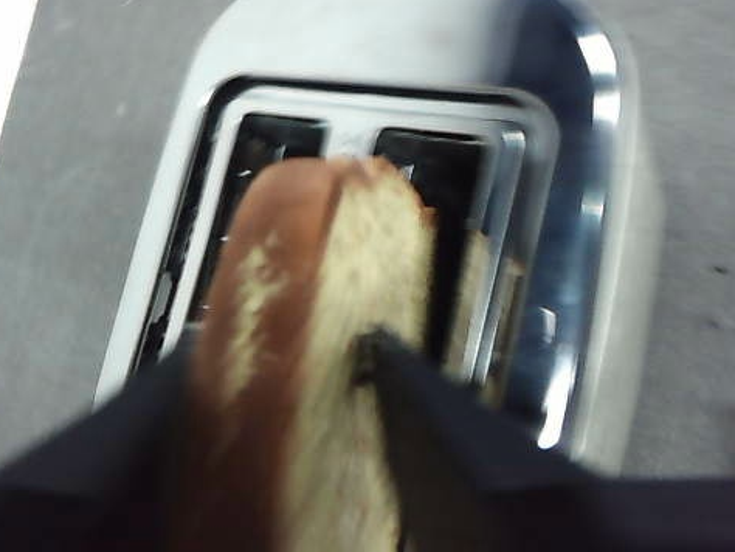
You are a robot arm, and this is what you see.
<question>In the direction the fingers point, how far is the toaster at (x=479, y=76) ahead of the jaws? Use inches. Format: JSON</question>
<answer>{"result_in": 3.7}</answer>
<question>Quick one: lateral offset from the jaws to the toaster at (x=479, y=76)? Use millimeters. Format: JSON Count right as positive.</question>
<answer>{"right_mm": 57}</answer>
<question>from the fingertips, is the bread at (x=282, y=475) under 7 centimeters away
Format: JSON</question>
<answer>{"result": true}</answer>
